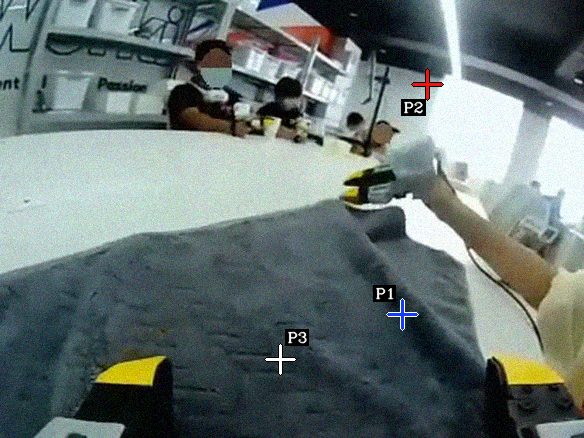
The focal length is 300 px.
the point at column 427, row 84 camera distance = 522 centimeters.
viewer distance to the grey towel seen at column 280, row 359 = 17 centimeters.
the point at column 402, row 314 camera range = 25 centimeters.
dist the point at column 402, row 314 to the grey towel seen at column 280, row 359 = 13 centimeters.
